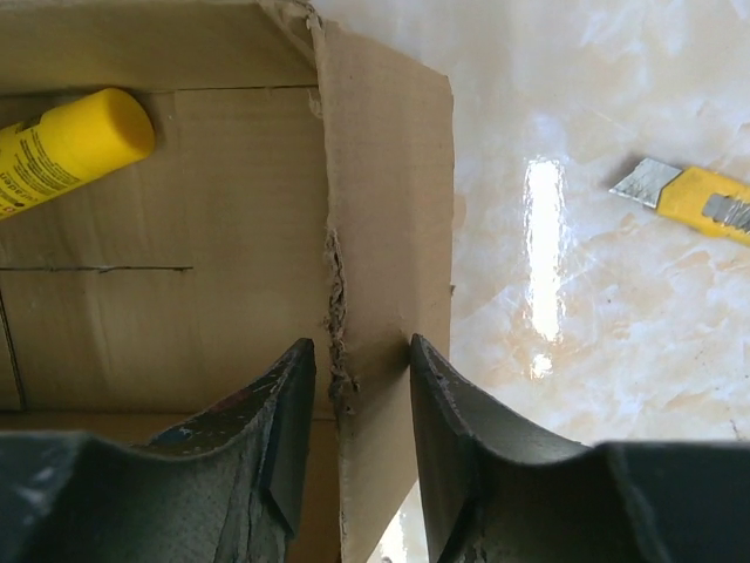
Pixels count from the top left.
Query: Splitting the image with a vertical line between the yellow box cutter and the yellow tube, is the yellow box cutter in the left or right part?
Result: right
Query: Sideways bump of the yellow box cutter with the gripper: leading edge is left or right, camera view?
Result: right
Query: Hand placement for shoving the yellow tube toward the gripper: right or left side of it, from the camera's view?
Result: left
